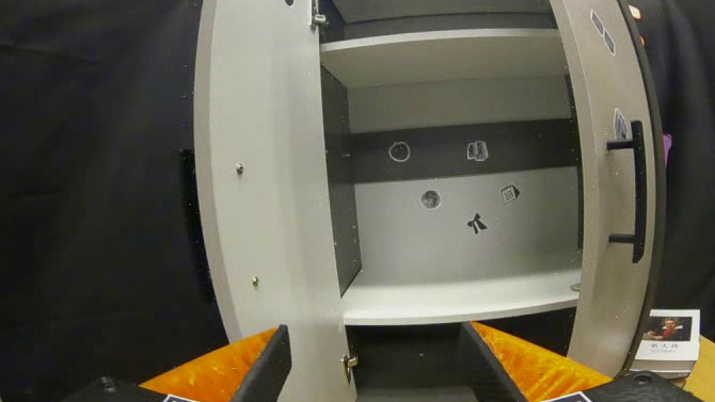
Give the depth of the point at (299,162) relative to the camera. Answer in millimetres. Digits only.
351
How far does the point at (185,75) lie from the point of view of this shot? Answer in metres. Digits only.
0.892
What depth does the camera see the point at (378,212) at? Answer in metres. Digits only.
0.684
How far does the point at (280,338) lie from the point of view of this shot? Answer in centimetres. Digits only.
14.5
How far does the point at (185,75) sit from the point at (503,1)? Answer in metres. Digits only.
0.905
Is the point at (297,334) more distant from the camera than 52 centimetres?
nope
